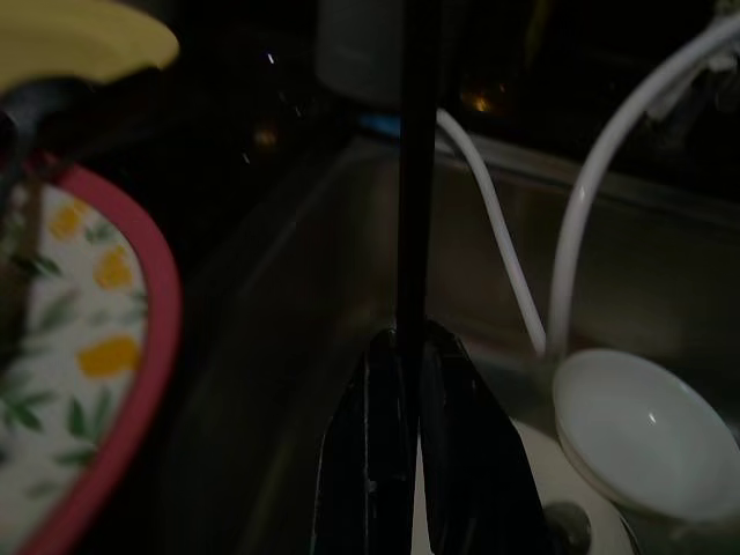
Question: What's the range from the camera to the thin black chopstick seen at 414,172? [m] Tell me briefly.
Answer: 0.078 m or so.

Question: What's the range from the camera to the spot at pixel 36,387? [m] Tell me briefly.
Answer: 0.113 m or so.

Question: What's the range from the camera to the spot at pixel 667,105? [m] Tell me briefly.
Answer: 0.364 m or so.

Question: What's the range from the camera to the spot at pixel 717,520? [m] Tell me briefly.
Answer: 0.333 m or so.

